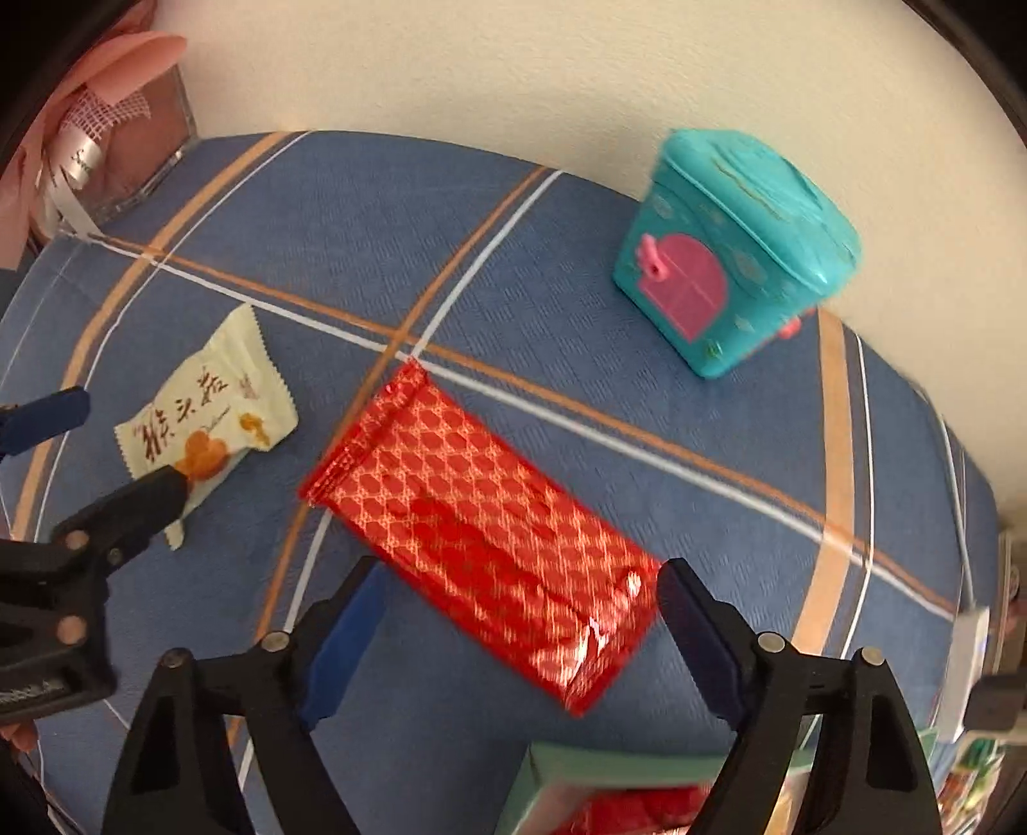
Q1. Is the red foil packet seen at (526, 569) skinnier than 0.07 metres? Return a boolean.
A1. true

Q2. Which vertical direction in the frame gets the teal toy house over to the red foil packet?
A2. down

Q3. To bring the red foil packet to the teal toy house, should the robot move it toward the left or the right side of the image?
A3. right

